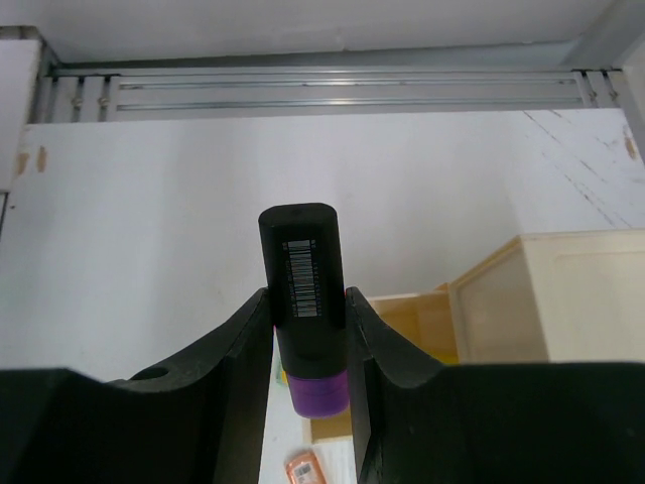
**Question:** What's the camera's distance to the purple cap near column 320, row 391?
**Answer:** Around 148 mm.

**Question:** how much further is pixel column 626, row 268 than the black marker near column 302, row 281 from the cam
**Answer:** 23 mm more distance.

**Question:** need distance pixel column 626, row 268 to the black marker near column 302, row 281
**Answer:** Looks like 125 mm.

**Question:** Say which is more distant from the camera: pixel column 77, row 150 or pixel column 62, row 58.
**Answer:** Looks like pixel column 62, row 58.

